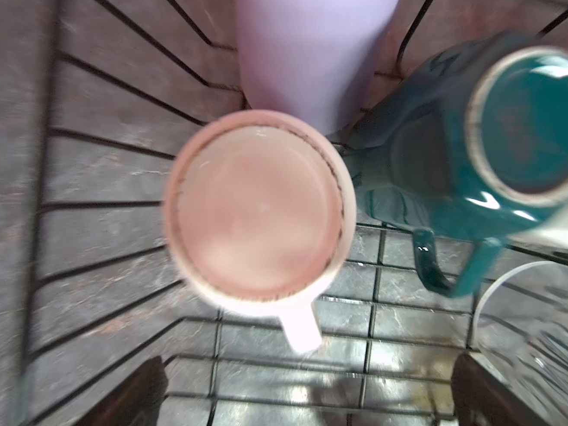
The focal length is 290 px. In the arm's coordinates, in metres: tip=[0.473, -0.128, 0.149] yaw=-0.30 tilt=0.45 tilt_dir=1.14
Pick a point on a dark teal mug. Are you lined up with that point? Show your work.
Dark teal mug: pixel (479, 146)
Going straight down, the gripper lands at: (299, 322)
Error right in the picture ≈ 0.055 m
Error up in the picture ≈ 0.068 m
Picture right, in the arm's axes = (cos(yaw), sin(yaw)) = (cos(-0.30), sin(-0.30)) = (0.955, -0.296)
Picture up, in the arm's axes = (-sin(yaw), cos(yaw)) = (0.296, 0.955)
Move = error right · picture right + error up · picture up = 0.055 · (0.955, -0.296) + 0.068 · (0.296, 0.955) = (0.073, 0.049) m
Target = tip + move = (0.473, -0.128) + (0.073, 0.049) = (0.546, -0.079) m
Length of the move = √(0.073² + 0.049²) = 0.088 m
Lined up (within 0.02 m)? 0.088 ≥ 0.02, so no
